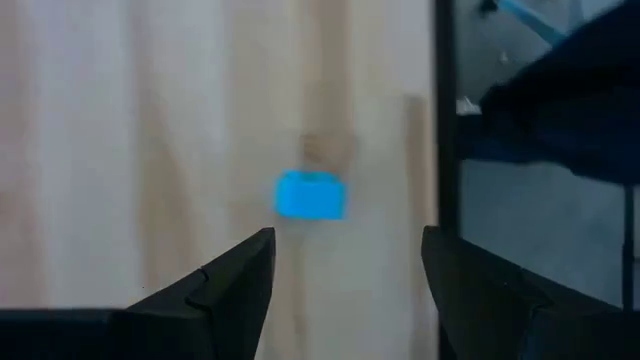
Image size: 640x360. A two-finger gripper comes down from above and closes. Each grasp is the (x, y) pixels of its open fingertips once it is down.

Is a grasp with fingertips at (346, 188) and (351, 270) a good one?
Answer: No

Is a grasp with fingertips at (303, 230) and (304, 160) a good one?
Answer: Yes

